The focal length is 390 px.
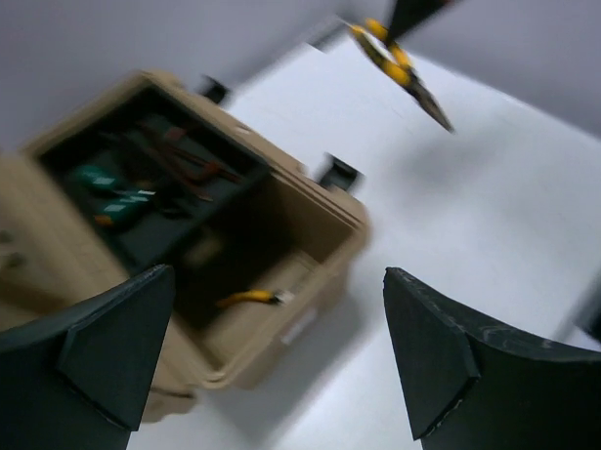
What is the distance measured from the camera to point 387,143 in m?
0.696

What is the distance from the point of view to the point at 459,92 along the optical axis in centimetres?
75.4

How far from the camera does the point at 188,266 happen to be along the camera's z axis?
58.5 cm

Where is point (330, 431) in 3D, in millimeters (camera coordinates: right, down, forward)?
(37, 252, 460)

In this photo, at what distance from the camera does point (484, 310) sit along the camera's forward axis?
526mm

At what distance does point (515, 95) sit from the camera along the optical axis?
771 millimetres

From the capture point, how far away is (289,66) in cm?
83.2

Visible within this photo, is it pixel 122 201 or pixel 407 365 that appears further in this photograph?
pixel 122 201

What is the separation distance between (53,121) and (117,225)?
272 mm

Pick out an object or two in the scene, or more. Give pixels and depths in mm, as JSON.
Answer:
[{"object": "screwdrivers", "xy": [107, 180], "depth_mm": 500}, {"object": "hex keys", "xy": [195, 165], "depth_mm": 530}]

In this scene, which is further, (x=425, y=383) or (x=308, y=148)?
(x=308, y=148)

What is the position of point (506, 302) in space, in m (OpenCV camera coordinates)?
(0.284, 0.106, 0.530)

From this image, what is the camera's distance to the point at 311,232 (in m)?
0.509

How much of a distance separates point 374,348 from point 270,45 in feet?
2.186

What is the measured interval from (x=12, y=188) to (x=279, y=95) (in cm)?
50.5

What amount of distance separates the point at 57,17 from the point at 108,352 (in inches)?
23.99

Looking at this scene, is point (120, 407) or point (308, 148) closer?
point (120, 407)

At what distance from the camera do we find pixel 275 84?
0.806 meters
